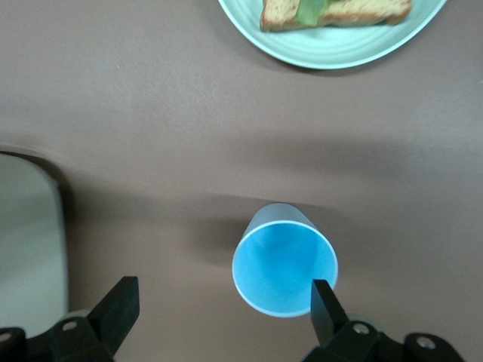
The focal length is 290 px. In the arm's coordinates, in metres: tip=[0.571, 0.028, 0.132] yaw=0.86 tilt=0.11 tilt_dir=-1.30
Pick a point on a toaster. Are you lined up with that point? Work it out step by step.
Toaster: at (26, 241)
Going straight down, the gripper lands at: (235, 251)
Gap right in the picture ~ -0.177 m
Gap up in the picture ~ 0.002 m
Picture right, in the arm's axes = (cos(yaw), sin(yaw)) = (cos(0.86), sin(0.86)) = (0.652, 0.758)
Picture up, in the arm's axes = (-sin(yaw), cos(yaw)) = (-0.758, 0.652)
Move = gap right * picture right + gap up * picture up = -0.177 * (0.652, 0.758) + 0.002 * (-0.758, 0.652) = (-0.117, -0.133) m
Goal = tip + move = (0.571, 0.028) + (-0.117, -0.133) = (0.454, -0.105) m
Distance to move = sqrt((-0.117)**2 + (-0.133)**2) = 0.177 m
Lined up (within 0.02 m)? 0.177 >= 0.02, so no
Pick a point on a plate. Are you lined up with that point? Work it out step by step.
Plate: at (332, 38)
Going straight down, the gripper lands at: (235, 251)
Gap right in the picture ~ 0.081 m
Gap up in the picture ~ 0.166 m
Picture right, in the arm's axes = (cos(yaw), sin(yaw)) = (cos(0.86), sin(0.86)) = (0.652, 0.758)
Picture up, in the arm's axes = (-sin(yaw), cos(yaw)) = (-0.758, 0.652)
Move = gap right * picture right + gap up * picture up = 0.081 * (0.652, 0.758) + 0.166 * (-0.758, 0.652) = (-0.073, 0.170) m
Goal = tip + move = (0.571, 0.028) + (-0.073, 0.170) = (0.498, 0.198) m
Distance to move = sqrt((-0.073)**2 + 0.170**2) = 0.185 m
Lined up (within 0.02 m)? 0.185 >= 0.02, so no
